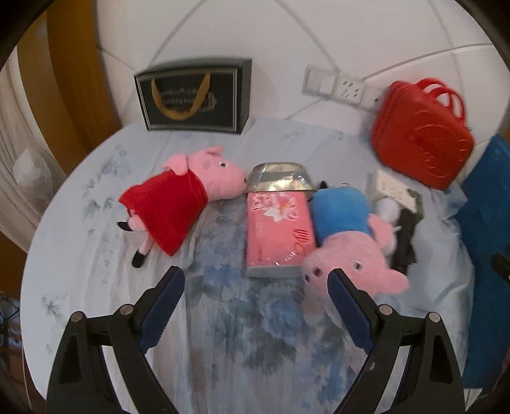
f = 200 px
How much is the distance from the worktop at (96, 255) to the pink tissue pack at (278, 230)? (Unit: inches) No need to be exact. approximately 12 inches
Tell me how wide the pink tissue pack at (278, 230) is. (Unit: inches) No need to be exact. approximately 3 inches
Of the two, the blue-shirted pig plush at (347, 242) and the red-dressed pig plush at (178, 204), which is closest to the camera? the blue-shirted pig plush
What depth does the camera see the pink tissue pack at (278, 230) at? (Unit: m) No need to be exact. approximately 0.24 metres
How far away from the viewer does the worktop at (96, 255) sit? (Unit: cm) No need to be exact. approximately 25 centimetres
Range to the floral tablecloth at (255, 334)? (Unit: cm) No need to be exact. approximately 22 centimetres
